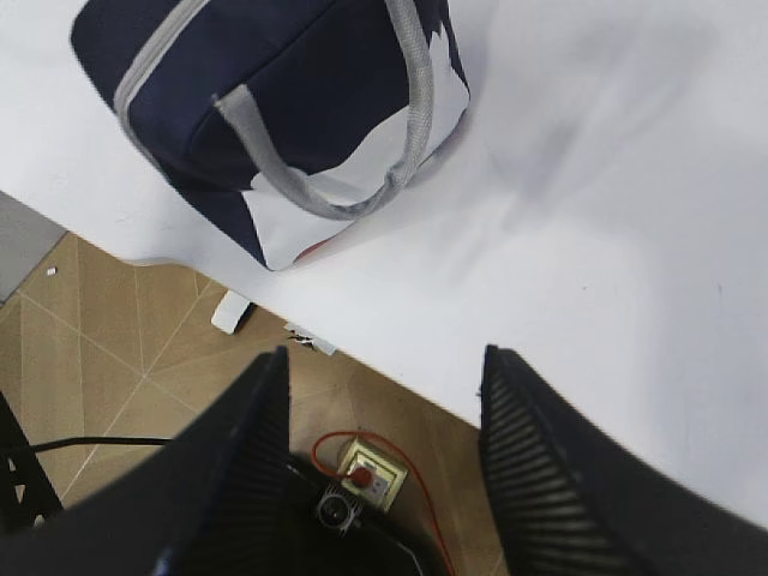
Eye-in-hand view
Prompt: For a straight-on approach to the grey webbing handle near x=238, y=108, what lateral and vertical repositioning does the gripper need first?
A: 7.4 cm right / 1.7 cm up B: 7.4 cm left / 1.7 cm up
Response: B

